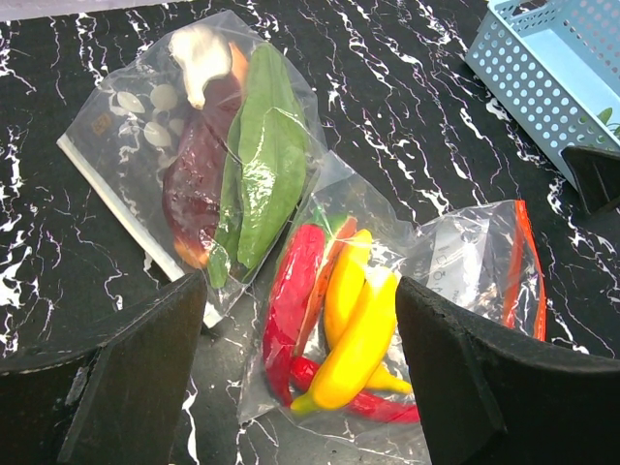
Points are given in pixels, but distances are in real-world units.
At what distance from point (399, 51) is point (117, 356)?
569mm

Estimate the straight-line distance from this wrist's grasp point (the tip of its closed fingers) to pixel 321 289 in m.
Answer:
0.18

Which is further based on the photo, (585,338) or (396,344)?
(585,338)

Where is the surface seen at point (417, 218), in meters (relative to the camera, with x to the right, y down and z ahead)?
(0.129, -0.019, 0.430)

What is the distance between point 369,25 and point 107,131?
397mm

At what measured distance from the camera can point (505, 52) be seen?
478mm

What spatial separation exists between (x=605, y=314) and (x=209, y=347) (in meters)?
0.42

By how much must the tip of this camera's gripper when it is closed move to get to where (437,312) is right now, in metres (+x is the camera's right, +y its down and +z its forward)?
(0.038, 0.002, -0.046)

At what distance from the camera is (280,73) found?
0.39 metres

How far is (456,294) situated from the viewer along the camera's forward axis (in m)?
0.39

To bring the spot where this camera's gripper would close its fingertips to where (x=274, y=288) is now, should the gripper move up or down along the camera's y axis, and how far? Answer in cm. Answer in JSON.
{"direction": "down", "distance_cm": 2.2}

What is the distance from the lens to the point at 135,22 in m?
0.49

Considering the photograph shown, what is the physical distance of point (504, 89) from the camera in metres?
0.50

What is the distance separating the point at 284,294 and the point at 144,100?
0.801 ft

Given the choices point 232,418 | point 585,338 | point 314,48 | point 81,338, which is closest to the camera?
point 81,338

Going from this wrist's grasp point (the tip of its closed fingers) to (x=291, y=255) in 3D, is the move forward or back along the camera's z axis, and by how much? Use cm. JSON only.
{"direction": "forward", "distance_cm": 14.4}

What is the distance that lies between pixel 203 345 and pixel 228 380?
3.8 centimetres

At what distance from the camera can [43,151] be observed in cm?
39.7

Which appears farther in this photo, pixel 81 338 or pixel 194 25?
pixel 194 25

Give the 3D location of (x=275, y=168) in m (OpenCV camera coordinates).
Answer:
(-0.024, -0.059, 0.335)

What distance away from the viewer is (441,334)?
0.10 m

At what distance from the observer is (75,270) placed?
353 millimetres

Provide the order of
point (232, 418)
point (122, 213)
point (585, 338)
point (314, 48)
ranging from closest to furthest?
point (232, 418) < point (122, 213) < point (585, 338) < point (314, 48)

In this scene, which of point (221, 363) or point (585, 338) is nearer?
point (221, 363)

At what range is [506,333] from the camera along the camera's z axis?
0.09 m

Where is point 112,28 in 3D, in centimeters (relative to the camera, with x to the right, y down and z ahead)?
(-24.4, -26.5, 48.1)

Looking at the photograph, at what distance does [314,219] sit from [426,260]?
161mm
